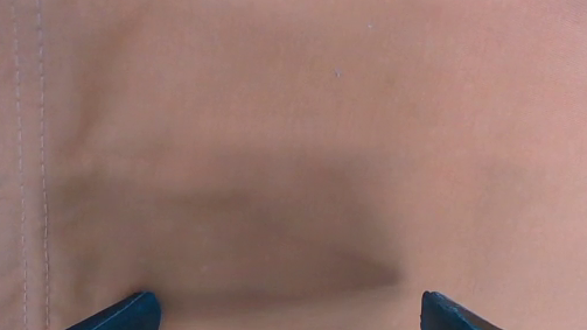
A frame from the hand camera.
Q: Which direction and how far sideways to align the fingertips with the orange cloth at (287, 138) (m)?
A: For the orange cloth: 0.001 m right.
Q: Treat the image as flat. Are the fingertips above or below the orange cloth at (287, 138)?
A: In the image, the fingertips are below the orange cloth at (287, 138).
